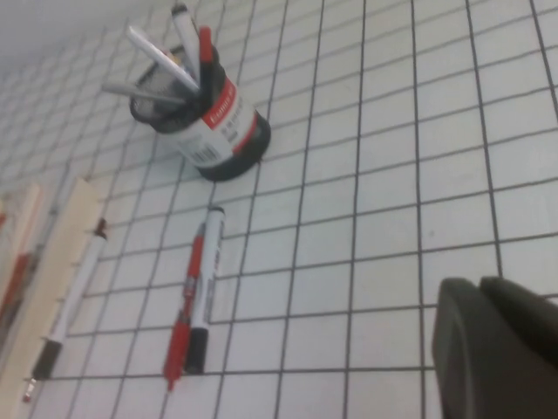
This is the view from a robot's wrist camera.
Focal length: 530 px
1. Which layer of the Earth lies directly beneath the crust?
The mantle
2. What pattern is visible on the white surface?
The white surface has a grid pattern formed by dark lines.
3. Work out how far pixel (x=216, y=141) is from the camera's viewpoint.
42 centimeters
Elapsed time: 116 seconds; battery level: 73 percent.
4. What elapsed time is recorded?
The recorded elapsed time is 116 seconds.
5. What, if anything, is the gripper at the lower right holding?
Nothing
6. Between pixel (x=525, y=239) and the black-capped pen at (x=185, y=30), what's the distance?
27 centimeters
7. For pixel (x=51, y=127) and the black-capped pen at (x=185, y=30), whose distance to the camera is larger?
Pixel (x=51, y=127)
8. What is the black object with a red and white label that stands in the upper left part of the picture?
Cup
